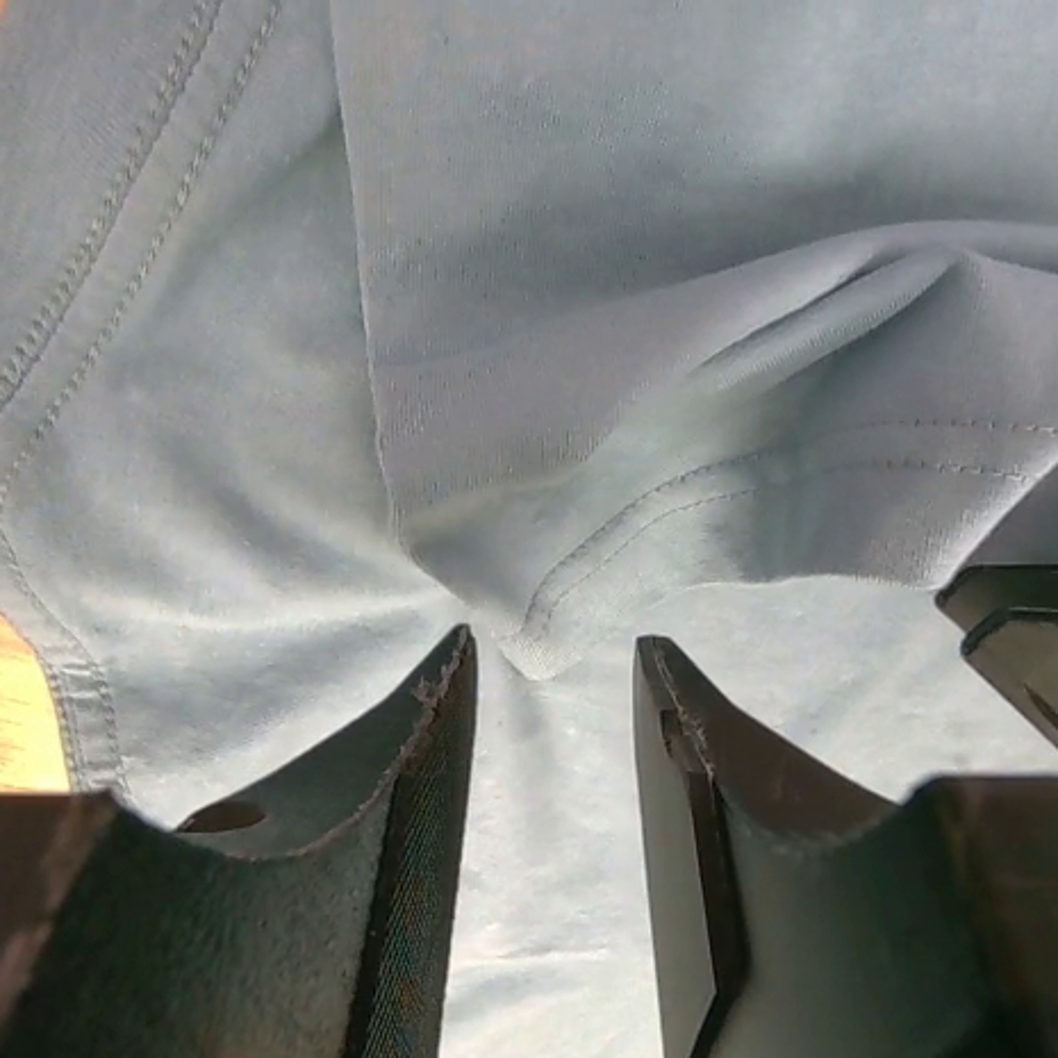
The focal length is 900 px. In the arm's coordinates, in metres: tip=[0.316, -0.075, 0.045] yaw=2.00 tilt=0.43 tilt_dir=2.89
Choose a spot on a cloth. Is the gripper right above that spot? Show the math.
Cloth: at (312, 331)
Spot straight below the gripper: (519, 558)
Offset right in the picture ≈ -0.032 m
Offset up in the picture ≈ 0.048 m
Picture right, in the arm's axes = (cos(yaw), sin(yaw)) = (cos(2.00), sin(2.00)) = (-0.416, 0.909)
Picture up, in the arm's axes = (-sin(yaw), cos(yaw)) = (-0.909, -0.416)
Move = offset right * picture right + offset up * picture up = -0.032 * (-0.416, 0.909) + 0.048 * (-0.909, -0.416) = (-0.030, -0.049) m
Goal = tip + move = (0.316, -0.075) + (-0.030, -0.049) = (0.286, -0.124) m
Length of the move = sqrt((-0.030)^2 + (-0.049)^2) = 0.057 m
Lined up (within 0.02 m)? 0.057 >= 0.02, so no
